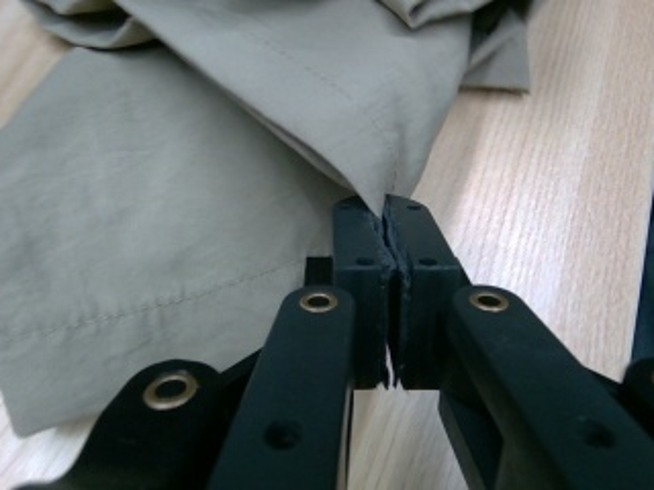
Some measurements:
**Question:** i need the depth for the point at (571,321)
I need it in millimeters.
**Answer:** 118

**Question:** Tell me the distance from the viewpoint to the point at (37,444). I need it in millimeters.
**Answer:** 101

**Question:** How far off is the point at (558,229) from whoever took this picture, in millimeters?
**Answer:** 130

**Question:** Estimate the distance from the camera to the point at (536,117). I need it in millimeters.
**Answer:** 146

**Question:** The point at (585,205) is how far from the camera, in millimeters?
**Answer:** 133

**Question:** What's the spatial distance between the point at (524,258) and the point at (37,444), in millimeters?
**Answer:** 131

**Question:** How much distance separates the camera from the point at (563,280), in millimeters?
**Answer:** 123

